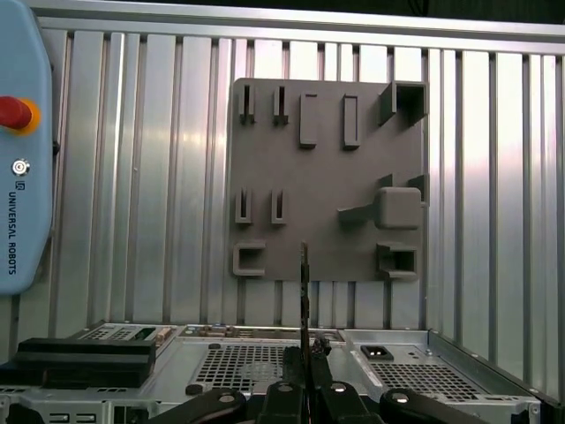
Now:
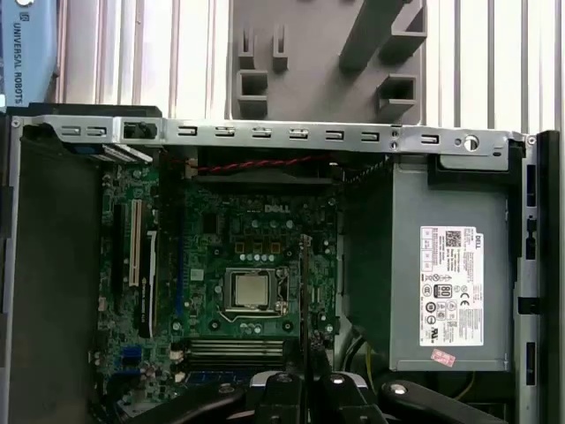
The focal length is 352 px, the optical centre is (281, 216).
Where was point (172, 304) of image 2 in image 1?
out of view
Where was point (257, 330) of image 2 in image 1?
out of view
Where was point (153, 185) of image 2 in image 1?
hidden
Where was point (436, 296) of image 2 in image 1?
out of view
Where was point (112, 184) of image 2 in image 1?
hidden
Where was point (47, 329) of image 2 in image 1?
out of view
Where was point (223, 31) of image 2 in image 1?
[221, 184]
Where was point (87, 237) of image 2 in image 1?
hidden
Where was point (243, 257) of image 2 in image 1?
out of view
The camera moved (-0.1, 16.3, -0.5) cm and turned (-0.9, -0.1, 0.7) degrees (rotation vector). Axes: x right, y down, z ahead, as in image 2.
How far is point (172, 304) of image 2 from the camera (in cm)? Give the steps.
In image 1: out of view, so can't triangulate
Depth ≈ 32.8 cm
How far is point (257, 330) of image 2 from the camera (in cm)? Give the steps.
In image 1: out of view, so can't triangulate
Depth ≈ 35.2 cm
